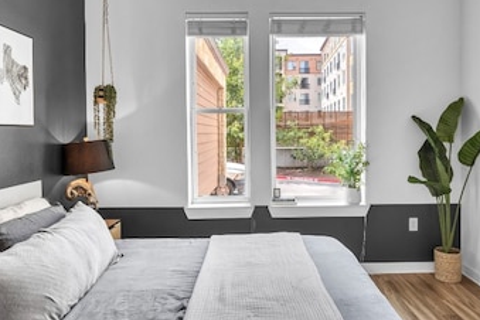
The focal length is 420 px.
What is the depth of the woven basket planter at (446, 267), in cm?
354.7
